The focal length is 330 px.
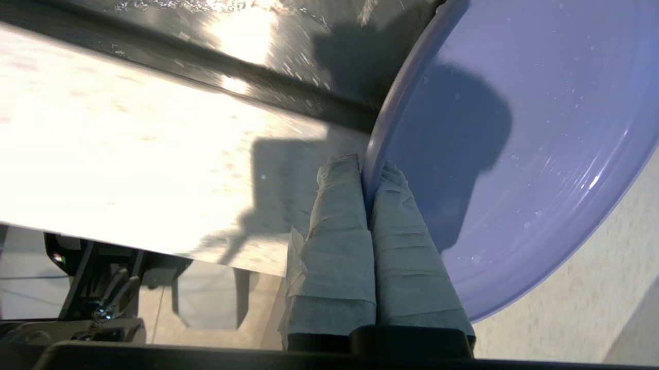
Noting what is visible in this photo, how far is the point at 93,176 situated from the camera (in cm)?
18.3

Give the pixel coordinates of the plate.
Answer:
[514, 153]

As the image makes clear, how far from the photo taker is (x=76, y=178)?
182 millimetres

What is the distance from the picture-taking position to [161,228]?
196mm

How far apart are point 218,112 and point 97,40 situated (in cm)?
6.9

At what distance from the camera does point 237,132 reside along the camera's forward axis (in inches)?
7.38

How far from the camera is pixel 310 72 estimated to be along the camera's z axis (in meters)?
0.20

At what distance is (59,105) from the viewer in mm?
170

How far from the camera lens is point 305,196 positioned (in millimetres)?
203

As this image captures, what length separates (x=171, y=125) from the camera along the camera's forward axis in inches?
7.13

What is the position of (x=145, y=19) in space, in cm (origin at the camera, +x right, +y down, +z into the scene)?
(-9.8, -8.9, 17.4)

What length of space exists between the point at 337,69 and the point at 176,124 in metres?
0.10

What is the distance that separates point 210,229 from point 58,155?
88 mm

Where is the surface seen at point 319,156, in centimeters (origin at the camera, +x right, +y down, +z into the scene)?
(-0.6, -1.8, 19.8)
